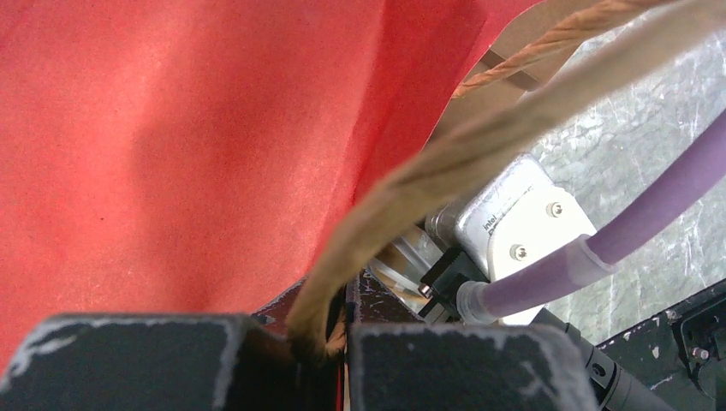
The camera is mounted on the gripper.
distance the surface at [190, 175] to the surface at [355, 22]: 15.3 centimetres
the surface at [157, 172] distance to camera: 25.2 centimetres
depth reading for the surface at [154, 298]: 25.3 centimetres
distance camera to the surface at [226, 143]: 25.7 centimetres
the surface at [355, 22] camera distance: 24.6 centimetres
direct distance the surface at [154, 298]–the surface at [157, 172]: 8.7 centimetres
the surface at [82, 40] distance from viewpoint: 24.3 centimetres
